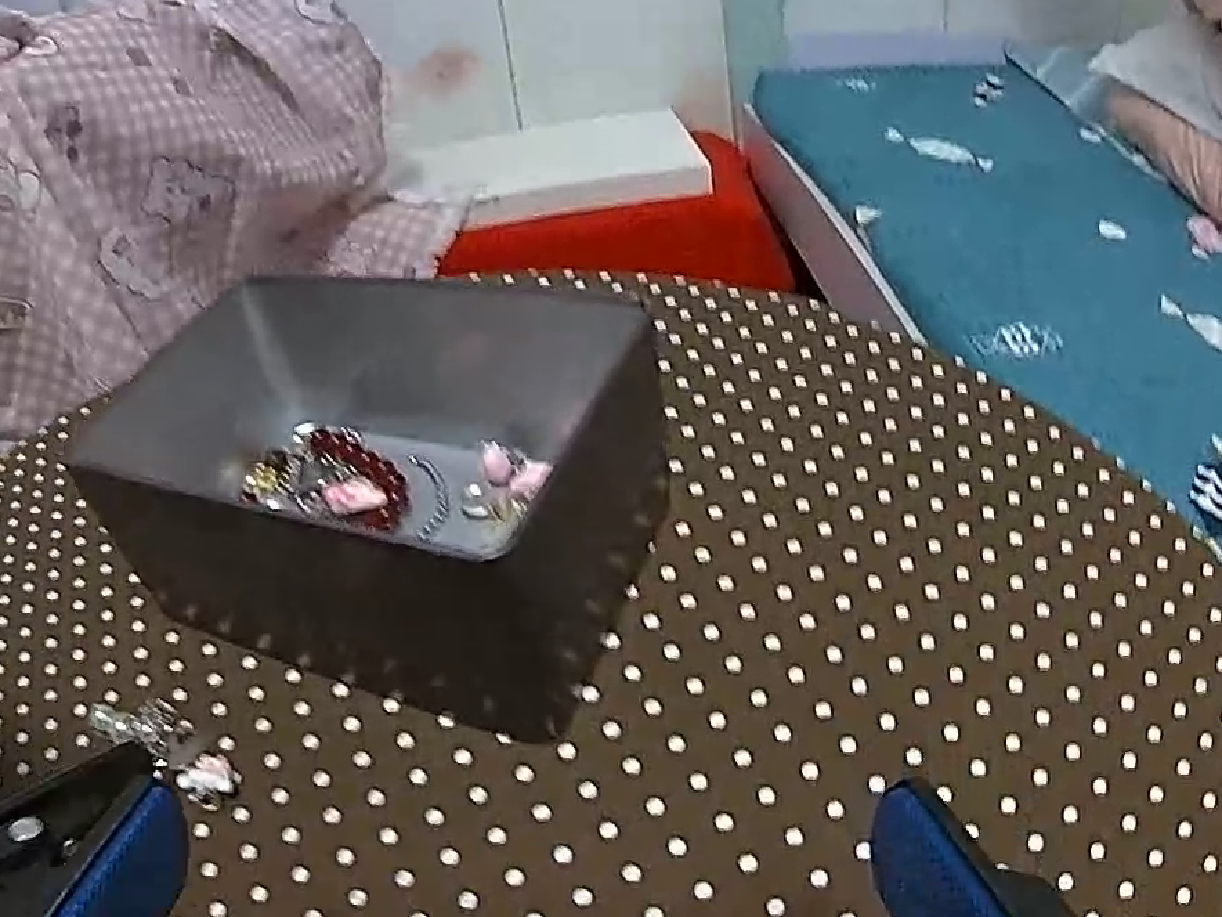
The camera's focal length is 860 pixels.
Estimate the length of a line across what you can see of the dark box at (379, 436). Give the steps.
Actual span: about 11.5 cm
Opposite edges: (305, 668), (430, 281)
Span in pixels = sqrt((430 - 305)^2 + (668 - 281)^2) = 407 px
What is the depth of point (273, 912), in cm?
18.5
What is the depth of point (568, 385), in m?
0.241
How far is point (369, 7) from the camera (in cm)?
120.1
